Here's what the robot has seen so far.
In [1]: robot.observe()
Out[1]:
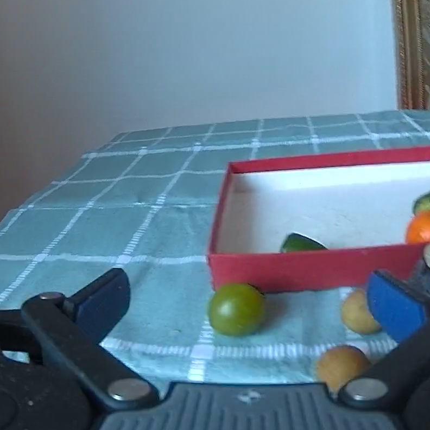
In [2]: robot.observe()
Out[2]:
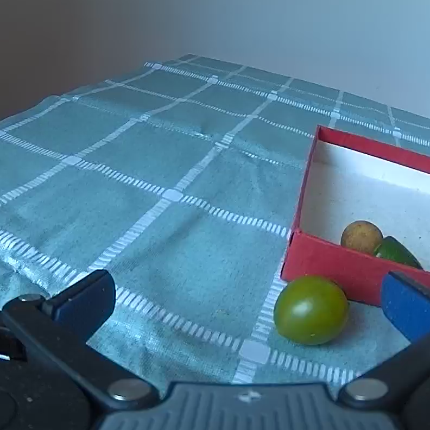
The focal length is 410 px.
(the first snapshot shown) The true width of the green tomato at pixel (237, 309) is 3.4 cm.
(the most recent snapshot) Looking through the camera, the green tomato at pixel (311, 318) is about 17.0 cm away.
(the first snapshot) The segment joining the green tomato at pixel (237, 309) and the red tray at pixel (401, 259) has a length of 11.2 cm.
